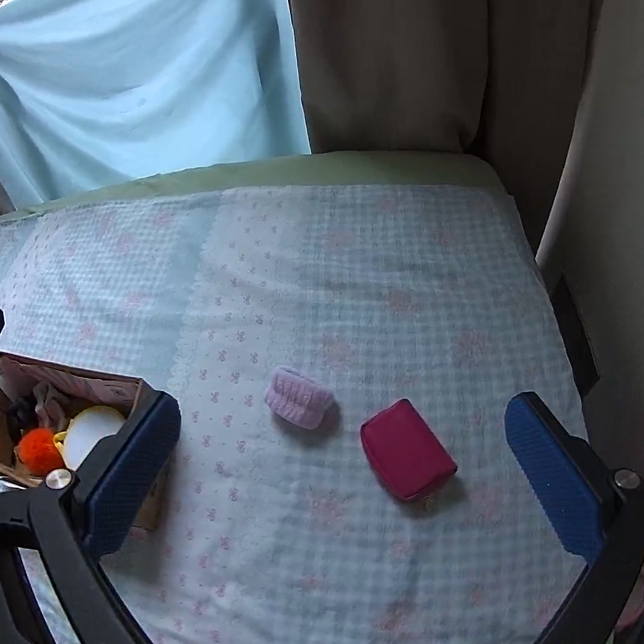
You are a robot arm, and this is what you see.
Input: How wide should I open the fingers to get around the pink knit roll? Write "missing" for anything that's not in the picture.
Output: Around 7 cm, I'd say.
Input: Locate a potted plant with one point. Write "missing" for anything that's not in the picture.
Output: missing
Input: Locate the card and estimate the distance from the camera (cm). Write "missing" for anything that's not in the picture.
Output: missing
